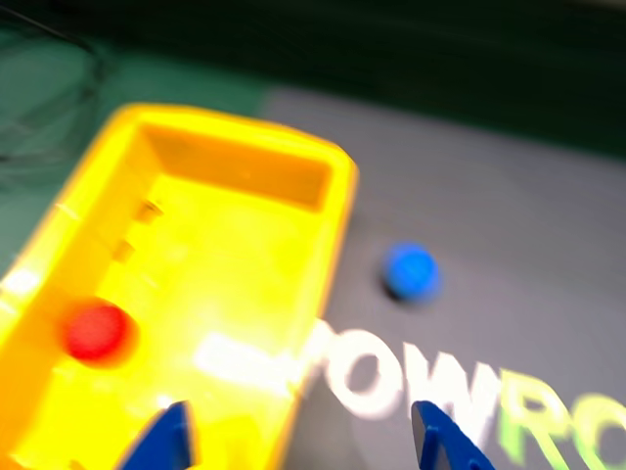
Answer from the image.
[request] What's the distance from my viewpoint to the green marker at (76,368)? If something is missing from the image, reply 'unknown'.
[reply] unknown
[request] How much distance separates the camera from the spot at (330,160)?
[reply] roughly 19.2 cm
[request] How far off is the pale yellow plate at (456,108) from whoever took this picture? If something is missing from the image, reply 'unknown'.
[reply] unknown
[request] Can you tell me which is farther away, the spot at (184,163) or the spot at (65,314)?
[reply] the spot at (184,163)
[request] Give the pixel coordinates of a ball. If something is missing from the image, reply 'unknown'.
[reply] (96,330)
